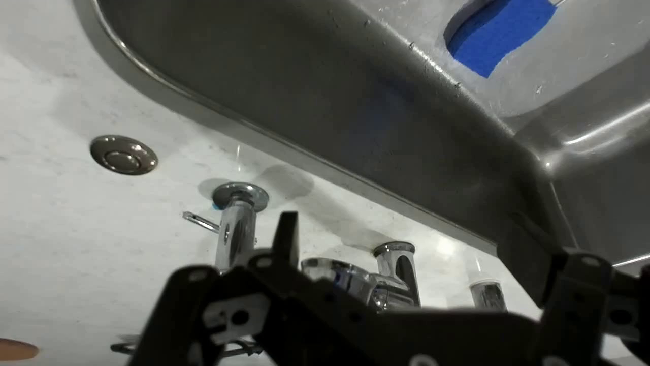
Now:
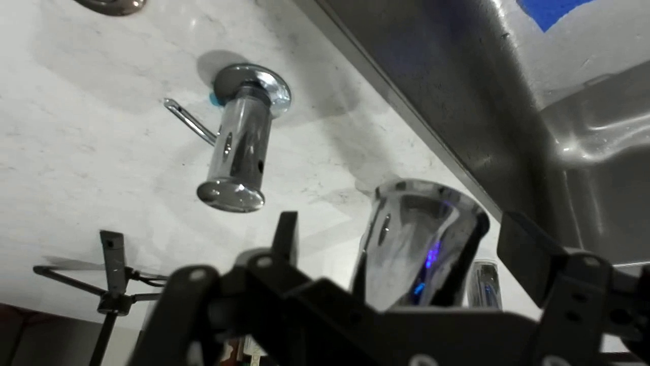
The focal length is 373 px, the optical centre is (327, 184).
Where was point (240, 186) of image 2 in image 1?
hidden
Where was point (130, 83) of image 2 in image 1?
[158, 207]
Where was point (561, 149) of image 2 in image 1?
[544, 164]
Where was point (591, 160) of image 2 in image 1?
[577, 168]
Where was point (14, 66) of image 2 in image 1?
[83, 211]
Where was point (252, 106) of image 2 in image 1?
[239, 207]
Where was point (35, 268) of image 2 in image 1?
[112, 347]
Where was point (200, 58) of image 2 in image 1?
[199, 185]
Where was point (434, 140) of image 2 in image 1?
[389, 199]
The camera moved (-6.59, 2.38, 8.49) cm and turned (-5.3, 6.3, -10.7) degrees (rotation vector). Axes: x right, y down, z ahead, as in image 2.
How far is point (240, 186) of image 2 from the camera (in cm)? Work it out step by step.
Match in image 1: hidden, so can't triangulate
Depth by eye ≈ 20.1 cm
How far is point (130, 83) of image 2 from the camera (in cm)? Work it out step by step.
Match in image 1: (158, 207)
Lens distortion: small
Corrected for the turn = (158, 207) rotated by (5.3, -6.3, 10.7) degrees = (107, 135)
Shift in y = 135 - 83 = 52 px
Pixels from centre = 135 - 184 = -49 px
Depth = (focal length × move down - pixels from centre × move ahead) / shift = (373 × 2.38 - (-49) × 8.49) / 52 = (887.74 - (-416.01)) / 52 = 1303.75 / 52 = 25.1 cm
